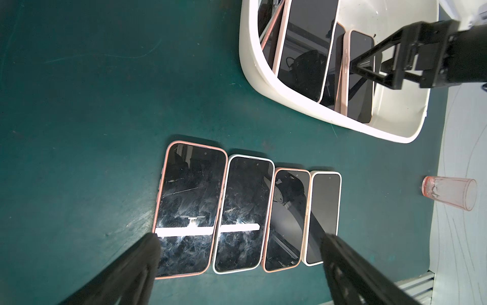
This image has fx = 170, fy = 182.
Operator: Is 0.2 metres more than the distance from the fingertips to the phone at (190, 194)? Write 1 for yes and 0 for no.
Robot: 1
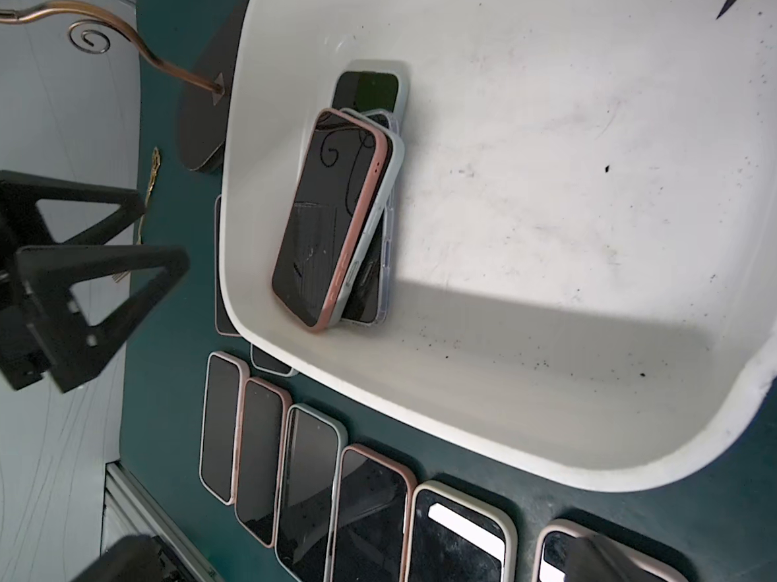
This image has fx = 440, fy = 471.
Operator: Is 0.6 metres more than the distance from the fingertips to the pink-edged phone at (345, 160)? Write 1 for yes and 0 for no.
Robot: 1
